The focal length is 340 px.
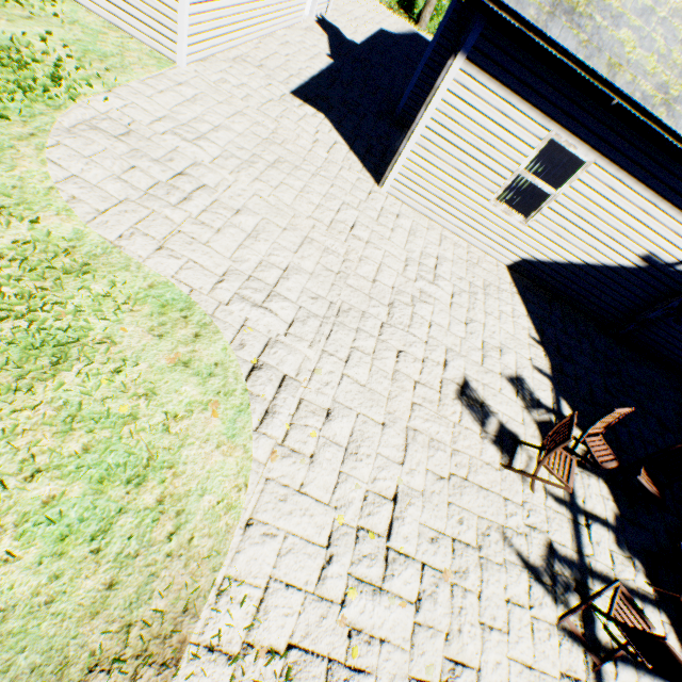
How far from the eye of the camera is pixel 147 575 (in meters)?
2.82

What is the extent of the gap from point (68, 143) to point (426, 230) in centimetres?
642

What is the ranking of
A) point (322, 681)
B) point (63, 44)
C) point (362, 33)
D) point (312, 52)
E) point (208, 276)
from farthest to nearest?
point (362, 33) > point (312, 52) > point (63, 44) > point (208, 276) > point (322, 681)

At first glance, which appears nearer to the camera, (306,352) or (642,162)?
(306,352)

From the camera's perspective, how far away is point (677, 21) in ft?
17.6

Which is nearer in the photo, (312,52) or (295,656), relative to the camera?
(295,656)

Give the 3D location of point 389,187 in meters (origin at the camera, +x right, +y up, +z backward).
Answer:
(1.09, 3.46, -7.66)

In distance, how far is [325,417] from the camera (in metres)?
4.22

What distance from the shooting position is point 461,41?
7.07m

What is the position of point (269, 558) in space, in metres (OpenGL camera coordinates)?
(-0.68, -2.06, -3.22)

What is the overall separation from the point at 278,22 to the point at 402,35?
31.6ft

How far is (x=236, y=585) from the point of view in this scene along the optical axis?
3.01 metres

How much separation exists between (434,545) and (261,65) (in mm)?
10844

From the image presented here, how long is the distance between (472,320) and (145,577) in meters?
6.05

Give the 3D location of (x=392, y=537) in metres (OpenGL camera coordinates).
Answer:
(0.57, -2.18, -3.79)

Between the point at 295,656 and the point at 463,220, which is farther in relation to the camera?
the point at 463,220

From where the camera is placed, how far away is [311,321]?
194 inches

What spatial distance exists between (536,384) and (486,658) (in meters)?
4.28

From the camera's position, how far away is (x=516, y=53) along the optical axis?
553 cm

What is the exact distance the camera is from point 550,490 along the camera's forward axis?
508 centimetres

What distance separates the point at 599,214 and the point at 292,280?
6.41 metres

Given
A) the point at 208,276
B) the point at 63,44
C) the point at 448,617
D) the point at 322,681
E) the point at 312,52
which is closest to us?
the point at 322,681

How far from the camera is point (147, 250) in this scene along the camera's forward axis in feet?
14.5
